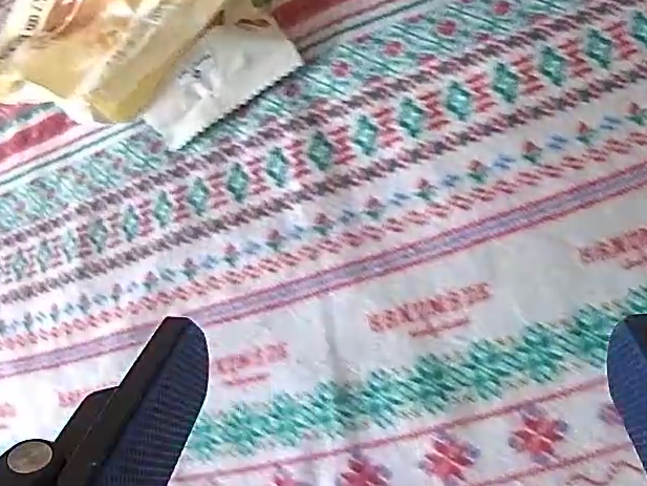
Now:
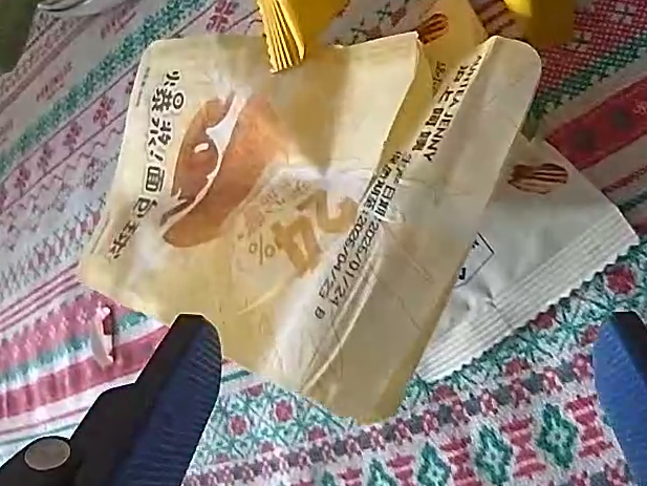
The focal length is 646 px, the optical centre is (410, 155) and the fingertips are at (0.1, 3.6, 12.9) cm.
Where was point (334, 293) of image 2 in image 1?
[119, 56]
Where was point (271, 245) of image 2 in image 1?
[93, 42]
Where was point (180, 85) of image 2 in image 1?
out of view
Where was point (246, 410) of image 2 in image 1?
[58, 183]
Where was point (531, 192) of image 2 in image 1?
[245, 31]
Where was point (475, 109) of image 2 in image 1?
out of view
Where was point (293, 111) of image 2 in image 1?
out of view
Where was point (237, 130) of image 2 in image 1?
out of view
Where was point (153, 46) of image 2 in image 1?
out of view
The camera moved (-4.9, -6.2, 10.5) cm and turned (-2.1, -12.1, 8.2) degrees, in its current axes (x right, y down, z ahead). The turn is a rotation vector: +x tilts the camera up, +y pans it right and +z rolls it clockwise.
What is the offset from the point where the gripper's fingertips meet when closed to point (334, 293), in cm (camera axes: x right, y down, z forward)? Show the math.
In image 1: (119, 56)
Lens distortion: significant, but it mostly cancels in the depth
With the camera's turn undone = (119, 56) rotated by (2.1, 12.1, -8.2) degrees = (258, 70)
Shift in y = 70 - 293 = -223 px
Pixels from centre = 70 - 155 = -85 px
Depth = (focal length * move down - pixels from centre * move ahead) / shift = (646 * (-6.2) - (-85) * 10.5) / (-223) = (-4005.2 - (-892.5)) / (-223) = -3112.7 / (-223) = 14.0 cm
Right of the camera = (x - centre x) * depth / focal length = (334 - 410) * 14.0 / 646 = -1.6 cm
Down from the camera = (y - centre y) * depth / focal length = (293 - 155) * 14.0 / 646 = 3.0 cm
Offset = (right, down, depth) - fingertips = (-1.6, 3.0, 14.0) - (0.1, 3.6, 12.9) = (-1.7, -0.6, 1.1) cm
If I closed now, would that point be between the fingertips? maybe
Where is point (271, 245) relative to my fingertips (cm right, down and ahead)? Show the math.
In image 1: (93, 42)
Lens distortion: significant, but it mostly cancels in the depth
With the camera's turn undone = (93, 42) rotated by (2.1, 12.1, -8.2) degrees = (234, 61)
Shift in y = 61 - 245 = -184 px
Pixels from centre = 61 - 155 = -94 px
Depth = (focal length * move down - pixels from centre * move ahead) / shift = (646 * (-6.2) - (-94) * 10.5) / (-184) = (-4005.2 - (-987)) / (-184) = -3018.2 / (-184) = 16.4 cm
Right of the camera = (x - centre x) * depth / focal length = (271 - 410) * 16.4 / 646 = -3.5 cm
Down from the camera = (y - centre y) * depth / focal length = (245 - 155) * 16.4 / 646 = 2.3 cm
Offset = (right, down, depth) - fingertips = (-3.5, 2.3, 16.4) - (0.1, 3.6, 12.9) = (-3.6, -1.3, 3.5) cm
If I closed now, would that point be between the fingertips? no
